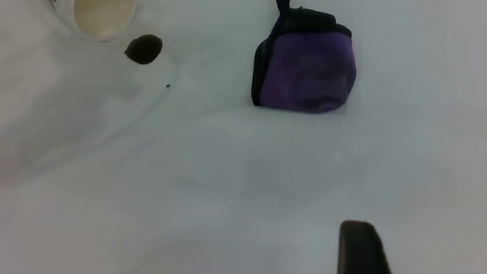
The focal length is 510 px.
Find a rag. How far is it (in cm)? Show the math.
Position in the image: (304, 69)
Opposite edges: (261, 42), (355, 73)
Size in the image = sqrt((355 - 261)^2 + (73 - 42)^2) = 99 px
Physical size ≈ 11.4 cm
Depth = focal length * physical size / size in the image = 510 * 11.4 / 99 = 58.7 cm
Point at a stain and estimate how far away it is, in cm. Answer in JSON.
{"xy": [144, 47], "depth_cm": 61.9}
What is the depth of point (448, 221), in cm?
48.3
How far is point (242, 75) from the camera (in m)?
0.587
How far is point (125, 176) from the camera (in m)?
0.534
